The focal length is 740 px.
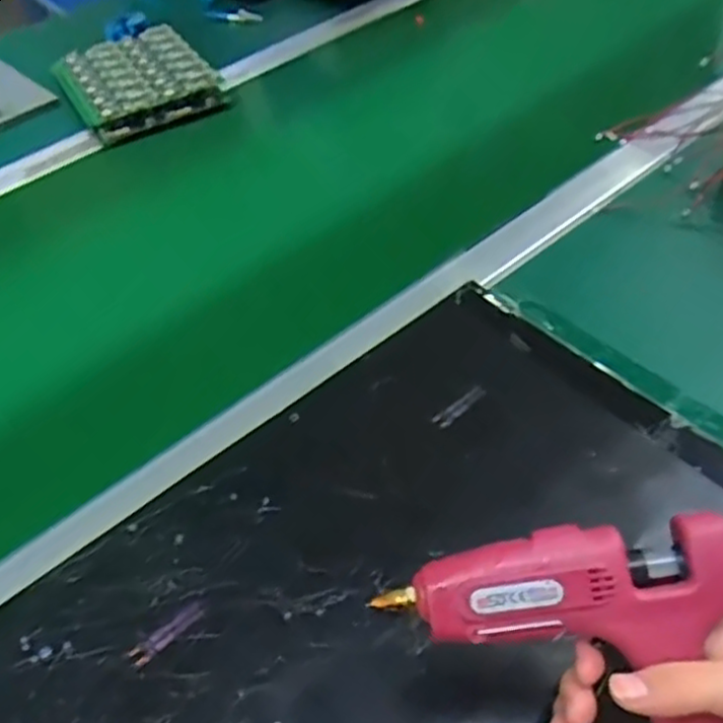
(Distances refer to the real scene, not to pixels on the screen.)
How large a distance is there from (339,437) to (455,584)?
0.207 m

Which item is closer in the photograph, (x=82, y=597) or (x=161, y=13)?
(x=82, y=597)

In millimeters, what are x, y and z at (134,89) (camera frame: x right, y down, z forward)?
(-257, -307, 844)

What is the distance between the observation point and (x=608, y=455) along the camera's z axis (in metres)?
0.510

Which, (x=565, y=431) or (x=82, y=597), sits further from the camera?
(x=565, y=431)

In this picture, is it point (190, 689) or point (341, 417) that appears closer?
point (190, 689)

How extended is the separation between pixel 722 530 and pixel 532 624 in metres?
0.095

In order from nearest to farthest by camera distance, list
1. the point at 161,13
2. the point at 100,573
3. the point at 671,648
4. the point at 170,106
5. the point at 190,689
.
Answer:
the point at 671,648
the point at 190,689
the point at 100,573
the point at 170,106
the point at 161,13

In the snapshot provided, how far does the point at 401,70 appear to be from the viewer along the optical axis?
4.245 feet

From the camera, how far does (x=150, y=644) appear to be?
0.436 m

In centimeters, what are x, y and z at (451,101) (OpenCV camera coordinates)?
(16.5, -47.4, 137.4)

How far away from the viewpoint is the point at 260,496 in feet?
1.649

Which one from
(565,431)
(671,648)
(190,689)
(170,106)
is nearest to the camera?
(671,648)

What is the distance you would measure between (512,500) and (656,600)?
0.551 feet

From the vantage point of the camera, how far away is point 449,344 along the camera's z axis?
1.887 feet

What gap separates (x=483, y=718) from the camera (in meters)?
0.406

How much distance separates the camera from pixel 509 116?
139.4 centimetres

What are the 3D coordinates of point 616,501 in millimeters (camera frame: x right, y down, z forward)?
(166, 91, 486)

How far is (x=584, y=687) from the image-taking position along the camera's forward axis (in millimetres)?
338

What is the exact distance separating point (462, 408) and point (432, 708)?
21.1 cm

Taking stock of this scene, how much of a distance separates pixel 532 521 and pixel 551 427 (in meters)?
0.078

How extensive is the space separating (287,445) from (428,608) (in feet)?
0.690

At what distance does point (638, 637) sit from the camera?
331 mm
